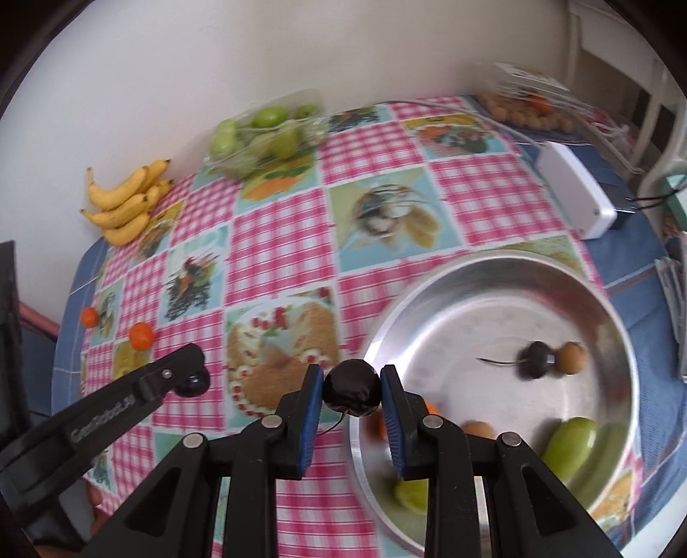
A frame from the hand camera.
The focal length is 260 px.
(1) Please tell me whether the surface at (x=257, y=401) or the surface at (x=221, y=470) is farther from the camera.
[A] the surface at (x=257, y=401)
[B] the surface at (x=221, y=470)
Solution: A
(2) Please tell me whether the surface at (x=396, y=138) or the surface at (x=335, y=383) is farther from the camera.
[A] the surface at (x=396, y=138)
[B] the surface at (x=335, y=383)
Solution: A
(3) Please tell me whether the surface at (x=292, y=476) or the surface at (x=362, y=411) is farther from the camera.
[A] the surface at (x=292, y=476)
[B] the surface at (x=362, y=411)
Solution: B
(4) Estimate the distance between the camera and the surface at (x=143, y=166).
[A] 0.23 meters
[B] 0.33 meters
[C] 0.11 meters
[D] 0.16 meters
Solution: B
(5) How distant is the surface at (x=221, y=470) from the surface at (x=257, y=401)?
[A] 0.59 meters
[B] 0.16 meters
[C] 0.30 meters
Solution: B
